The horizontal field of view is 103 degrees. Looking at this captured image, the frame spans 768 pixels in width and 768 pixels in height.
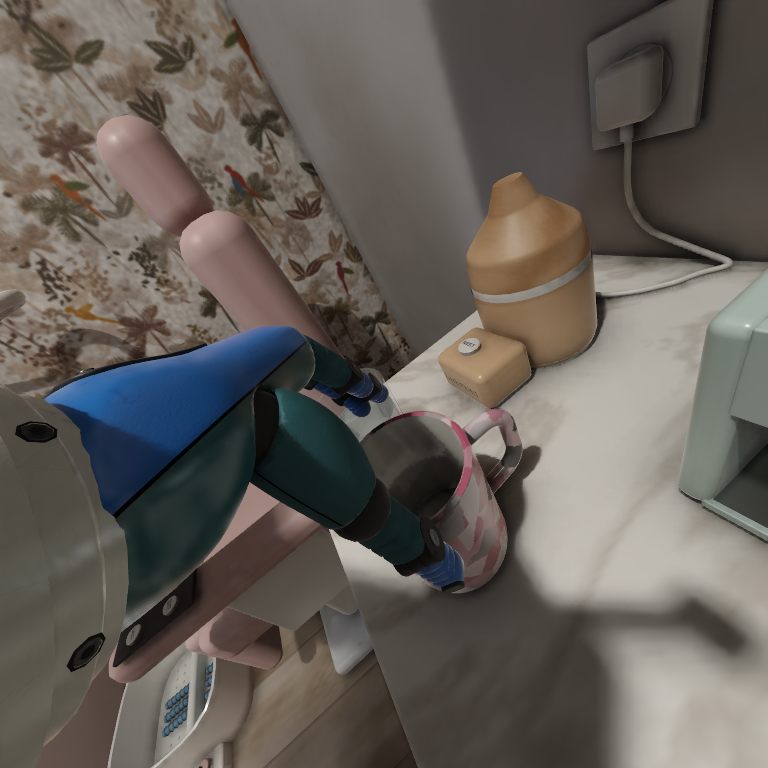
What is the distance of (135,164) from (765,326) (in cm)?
60.1

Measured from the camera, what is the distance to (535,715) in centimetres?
14.9

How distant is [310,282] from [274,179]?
12.22 inches

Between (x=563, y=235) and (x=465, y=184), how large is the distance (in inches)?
13.45

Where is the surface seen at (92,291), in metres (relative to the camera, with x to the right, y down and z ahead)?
(-0.800, -0.254, 0.840)

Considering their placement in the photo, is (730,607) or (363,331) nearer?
(730,607)

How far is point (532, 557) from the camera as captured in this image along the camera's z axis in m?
0.195

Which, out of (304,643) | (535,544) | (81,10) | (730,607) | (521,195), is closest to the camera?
(730,607)

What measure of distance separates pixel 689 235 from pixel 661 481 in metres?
0.268

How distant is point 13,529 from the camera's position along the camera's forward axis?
1.32 inches

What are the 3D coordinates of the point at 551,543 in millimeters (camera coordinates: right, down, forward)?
(107, 102, 195)

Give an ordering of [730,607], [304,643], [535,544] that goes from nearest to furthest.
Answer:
[730,607] → [535,544] → [304,643]

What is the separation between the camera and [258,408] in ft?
0.264

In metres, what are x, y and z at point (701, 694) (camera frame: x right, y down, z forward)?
(0.137, 0.134, 0.132)

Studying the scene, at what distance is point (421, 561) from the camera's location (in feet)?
0.376

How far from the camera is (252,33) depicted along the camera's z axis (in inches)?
29.04

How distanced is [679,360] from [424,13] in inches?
19.27

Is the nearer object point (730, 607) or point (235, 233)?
point (730, 607)

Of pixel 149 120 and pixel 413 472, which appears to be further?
pixel 149 120

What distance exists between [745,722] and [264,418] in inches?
8.72

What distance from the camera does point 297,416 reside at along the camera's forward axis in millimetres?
84

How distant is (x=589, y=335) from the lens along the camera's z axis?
28.1 centimetres

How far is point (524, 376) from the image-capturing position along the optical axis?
0.943 feet
